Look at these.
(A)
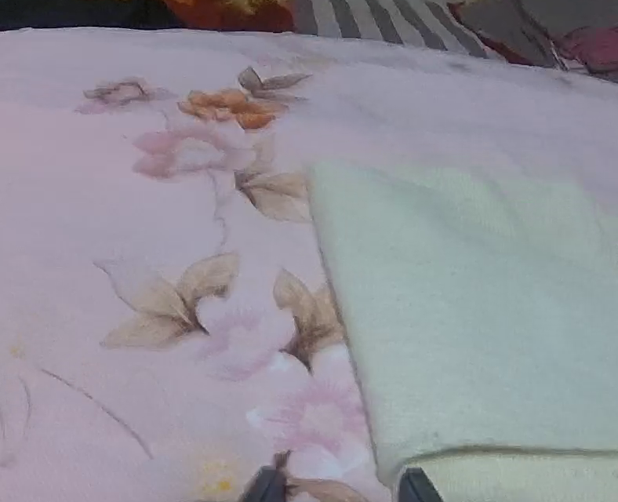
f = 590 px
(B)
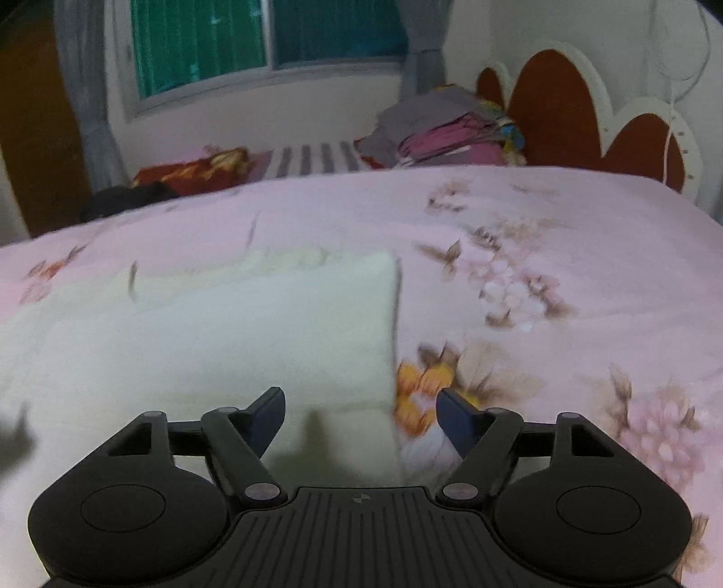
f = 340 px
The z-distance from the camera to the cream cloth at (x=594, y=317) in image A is 20.6 centimetres.
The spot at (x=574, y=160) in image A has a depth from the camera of 31.6 centimetres.
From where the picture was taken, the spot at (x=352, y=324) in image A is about 19.0 centimetres away.
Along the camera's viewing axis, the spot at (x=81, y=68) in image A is 33.9 centimetres out.
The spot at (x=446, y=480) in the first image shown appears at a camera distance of 14.5 centimetres.
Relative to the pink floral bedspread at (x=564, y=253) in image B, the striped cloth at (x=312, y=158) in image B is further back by 110.5 centimetres.
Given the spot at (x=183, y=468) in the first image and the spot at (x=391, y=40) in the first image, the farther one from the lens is the spot at (x=391, y=40) in the first image.
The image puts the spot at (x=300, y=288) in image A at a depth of 20.1 centimetres.
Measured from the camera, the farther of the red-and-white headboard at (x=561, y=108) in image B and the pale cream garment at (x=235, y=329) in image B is the red-and-white headboard.
